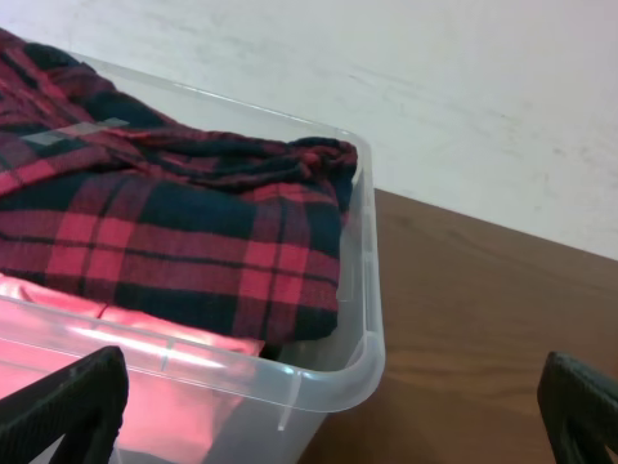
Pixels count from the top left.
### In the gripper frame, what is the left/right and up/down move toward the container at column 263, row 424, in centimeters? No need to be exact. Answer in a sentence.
The alignment correction needed for the container at column 263, row 424 in gripper coordinates is 3 cm left and 8 cm down.

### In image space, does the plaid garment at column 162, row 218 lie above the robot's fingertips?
Yes.

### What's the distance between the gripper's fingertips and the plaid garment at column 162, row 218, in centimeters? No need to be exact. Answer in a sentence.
The plaid garment at column 162, row 218 lies roughly 13 cm from the fingertips.

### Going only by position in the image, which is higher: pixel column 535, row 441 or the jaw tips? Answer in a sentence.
In the image, the jaw tips appear higher than pixel column 535, row 441.

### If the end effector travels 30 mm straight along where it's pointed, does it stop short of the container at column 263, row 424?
yes

